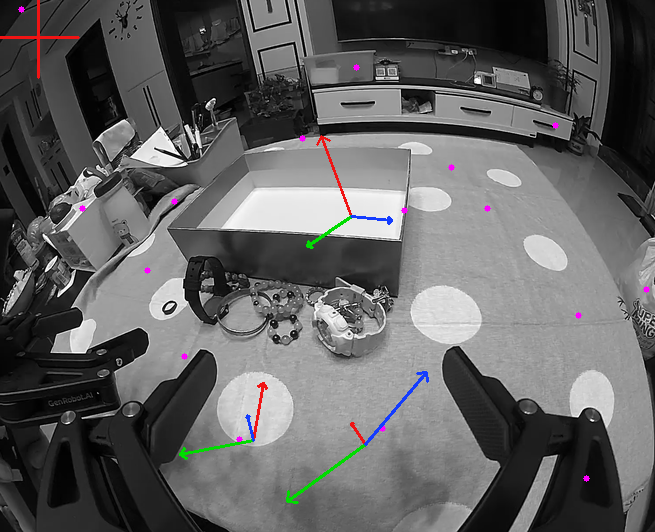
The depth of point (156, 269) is 0.360 meters.
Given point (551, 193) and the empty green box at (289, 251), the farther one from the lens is point (551, 193).
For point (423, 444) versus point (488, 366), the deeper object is point (488, 366).
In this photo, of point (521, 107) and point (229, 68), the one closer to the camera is point (521, 107).
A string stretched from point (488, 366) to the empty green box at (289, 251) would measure 0.216 meters.
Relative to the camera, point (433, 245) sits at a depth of 0.311 meters.
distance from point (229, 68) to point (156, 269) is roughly 3.835 meters
